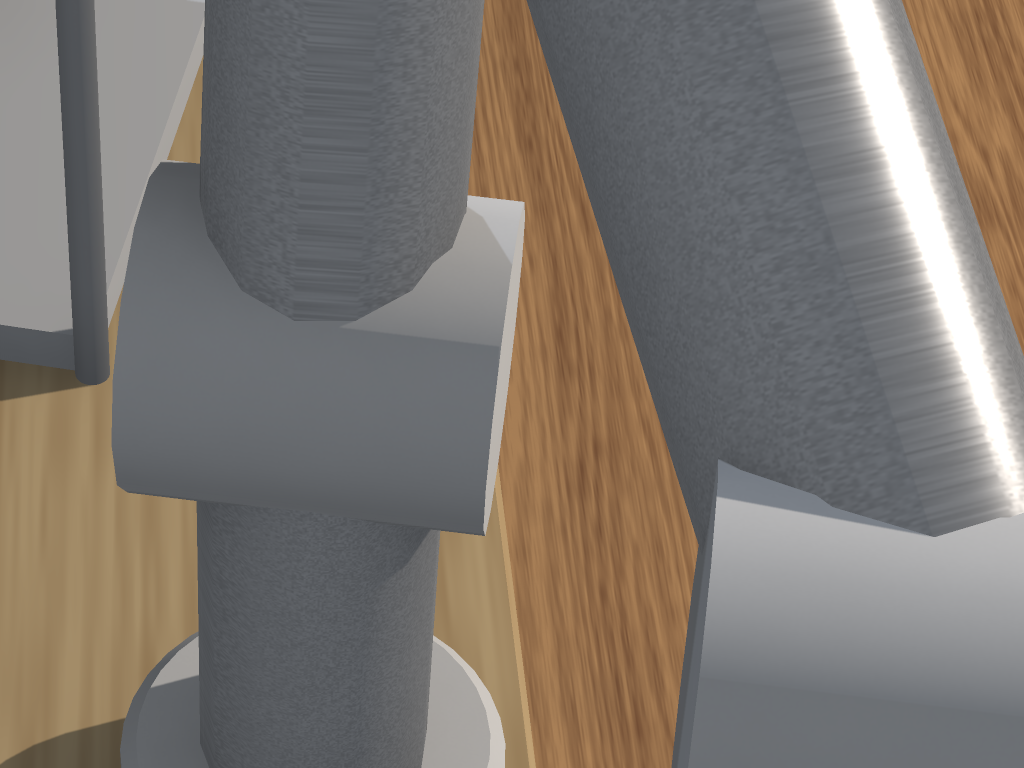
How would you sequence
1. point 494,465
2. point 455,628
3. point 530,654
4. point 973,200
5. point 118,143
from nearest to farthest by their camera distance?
point 494,465
point 455,628
point 118,143
point 530,654
point 973,200

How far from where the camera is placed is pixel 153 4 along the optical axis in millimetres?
999

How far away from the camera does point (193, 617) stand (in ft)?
2.729

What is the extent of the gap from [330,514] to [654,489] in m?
1.155

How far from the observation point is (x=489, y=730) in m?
0.766

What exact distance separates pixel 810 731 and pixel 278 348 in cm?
22.9

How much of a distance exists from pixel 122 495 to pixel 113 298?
0.076 metres

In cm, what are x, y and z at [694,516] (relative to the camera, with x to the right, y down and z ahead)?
(2.8, 2.0, 47.0)

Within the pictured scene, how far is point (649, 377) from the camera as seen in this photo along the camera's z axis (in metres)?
0.476

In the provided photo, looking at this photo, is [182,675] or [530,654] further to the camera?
[530,654]

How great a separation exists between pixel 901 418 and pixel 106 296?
0.464 meters

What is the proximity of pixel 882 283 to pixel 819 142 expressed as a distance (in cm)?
2.3

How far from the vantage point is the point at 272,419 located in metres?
0.634

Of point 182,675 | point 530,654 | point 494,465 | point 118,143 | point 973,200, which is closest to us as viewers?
point 494,465

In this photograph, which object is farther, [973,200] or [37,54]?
[973,200]

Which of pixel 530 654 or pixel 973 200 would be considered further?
pixel 973 200

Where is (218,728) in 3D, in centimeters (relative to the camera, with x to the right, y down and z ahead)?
(-7.0, 8.3, 73.2)

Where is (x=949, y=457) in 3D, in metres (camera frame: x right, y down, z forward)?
(0.064, 0.011, 0.445)

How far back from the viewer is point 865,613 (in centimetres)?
43.2

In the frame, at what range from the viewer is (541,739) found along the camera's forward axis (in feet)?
5.480

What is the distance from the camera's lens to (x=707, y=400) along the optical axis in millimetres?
457

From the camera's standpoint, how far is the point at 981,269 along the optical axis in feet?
1.519

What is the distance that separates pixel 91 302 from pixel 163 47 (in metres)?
0.142
